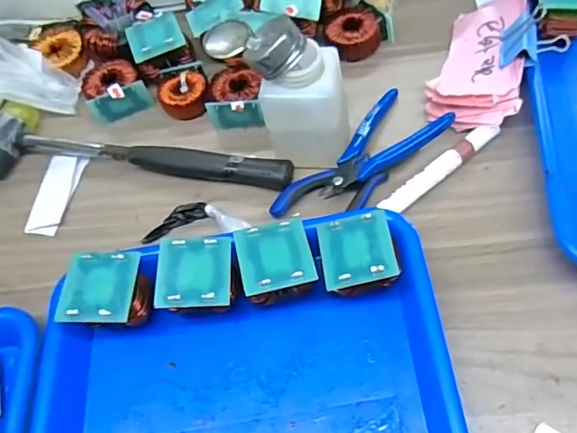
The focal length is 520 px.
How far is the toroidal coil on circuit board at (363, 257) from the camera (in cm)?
33.9
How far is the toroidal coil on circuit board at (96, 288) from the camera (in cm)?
34.6
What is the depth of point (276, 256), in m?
0.323
